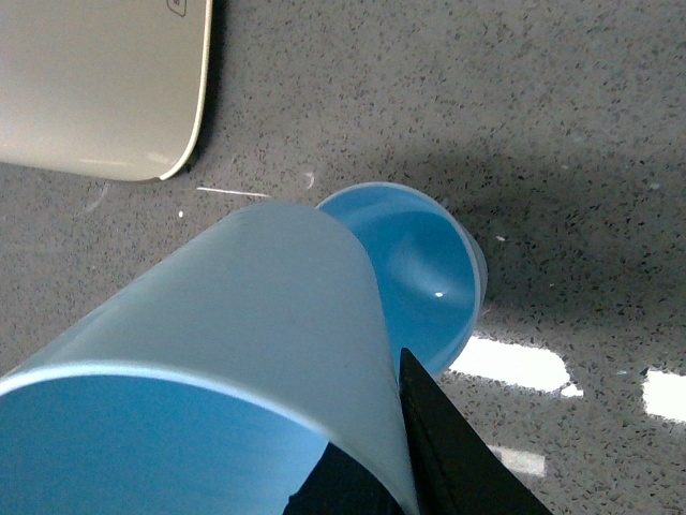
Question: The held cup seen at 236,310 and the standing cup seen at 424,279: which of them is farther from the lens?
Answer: standing cup

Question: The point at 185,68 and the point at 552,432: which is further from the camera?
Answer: point at 185,68

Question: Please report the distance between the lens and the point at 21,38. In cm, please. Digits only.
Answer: 19.8

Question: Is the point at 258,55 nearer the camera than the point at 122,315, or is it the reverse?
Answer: point at 122,315

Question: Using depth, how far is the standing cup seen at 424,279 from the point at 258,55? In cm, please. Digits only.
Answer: 18.9

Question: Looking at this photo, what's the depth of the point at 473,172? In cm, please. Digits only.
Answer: 22.0

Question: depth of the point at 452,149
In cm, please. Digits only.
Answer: 22.5

